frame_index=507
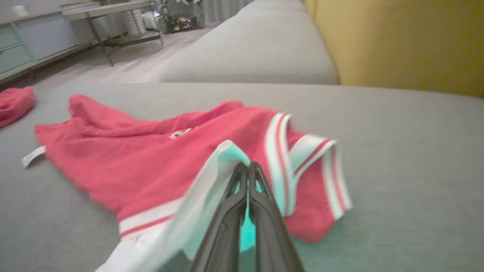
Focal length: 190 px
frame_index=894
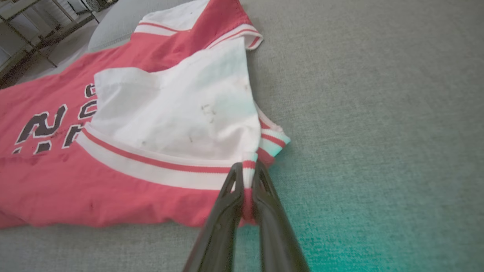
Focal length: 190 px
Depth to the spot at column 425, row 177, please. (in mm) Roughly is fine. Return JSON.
{"result_mm": 90}

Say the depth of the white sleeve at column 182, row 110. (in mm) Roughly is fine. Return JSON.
{"result_mm": 131}

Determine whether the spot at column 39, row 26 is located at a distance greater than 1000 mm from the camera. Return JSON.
{"result": true}

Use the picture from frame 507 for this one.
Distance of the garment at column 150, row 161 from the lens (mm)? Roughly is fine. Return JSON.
{"result_mm": 187}

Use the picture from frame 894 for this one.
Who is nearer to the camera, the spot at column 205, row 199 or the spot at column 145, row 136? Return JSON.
{"result": "spot at column 205, row 199"}

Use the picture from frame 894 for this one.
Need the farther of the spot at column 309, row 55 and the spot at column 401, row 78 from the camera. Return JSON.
{"result": "spot at column 309, row 55"}

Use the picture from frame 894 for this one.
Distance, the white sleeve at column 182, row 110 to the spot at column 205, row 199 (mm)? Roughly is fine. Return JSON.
{"result_mm": 62}

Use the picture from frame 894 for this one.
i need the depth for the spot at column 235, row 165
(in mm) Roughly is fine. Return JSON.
{"result_mm": 96}

